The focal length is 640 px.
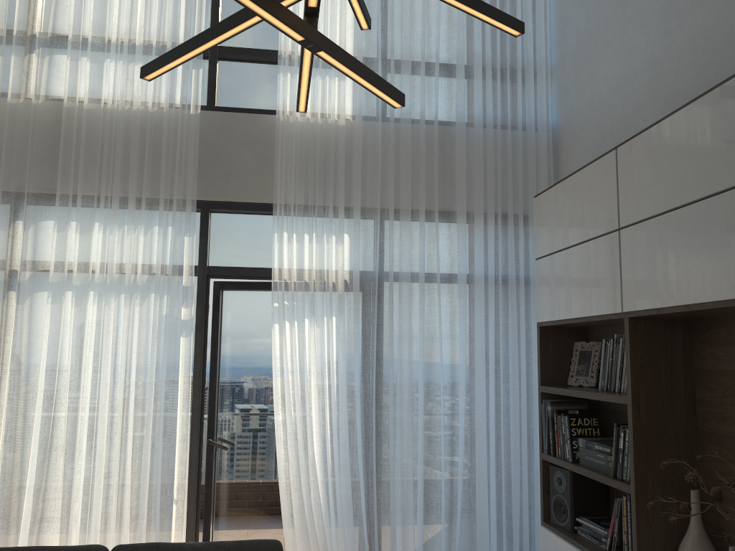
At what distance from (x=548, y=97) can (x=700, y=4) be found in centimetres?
153

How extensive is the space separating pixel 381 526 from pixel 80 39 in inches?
144

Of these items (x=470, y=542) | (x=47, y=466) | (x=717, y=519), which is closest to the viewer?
(x=717, y=519)

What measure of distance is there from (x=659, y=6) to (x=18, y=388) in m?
4.13

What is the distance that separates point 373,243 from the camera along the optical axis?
162 inches

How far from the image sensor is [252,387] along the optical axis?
4.36 metres

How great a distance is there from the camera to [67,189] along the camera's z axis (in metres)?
3.92

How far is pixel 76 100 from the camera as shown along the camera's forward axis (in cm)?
401

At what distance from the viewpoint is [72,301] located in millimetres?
3826

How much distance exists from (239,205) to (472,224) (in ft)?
5.16

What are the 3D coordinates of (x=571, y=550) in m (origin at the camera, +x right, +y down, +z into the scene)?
(1.07, 1.44, 3.33)

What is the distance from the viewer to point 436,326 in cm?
413

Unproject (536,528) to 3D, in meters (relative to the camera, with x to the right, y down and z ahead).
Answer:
(1.08, 1.62, 4.07)

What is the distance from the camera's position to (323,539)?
366 centimetres

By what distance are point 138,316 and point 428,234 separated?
1929mm

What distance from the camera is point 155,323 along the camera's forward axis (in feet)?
12.8

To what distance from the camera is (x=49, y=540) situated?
377 centimetres

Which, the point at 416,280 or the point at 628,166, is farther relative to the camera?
the point at 416,280

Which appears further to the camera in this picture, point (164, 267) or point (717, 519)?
point (164, 267)

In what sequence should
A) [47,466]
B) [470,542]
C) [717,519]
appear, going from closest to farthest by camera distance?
[717,519] → [47,466] → [470,542]

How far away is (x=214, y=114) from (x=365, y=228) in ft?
4.21

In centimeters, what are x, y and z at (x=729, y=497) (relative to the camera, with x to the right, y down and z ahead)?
(151, 93, 266)

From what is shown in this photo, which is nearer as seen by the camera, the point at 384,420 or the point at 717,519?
the point at 717,519
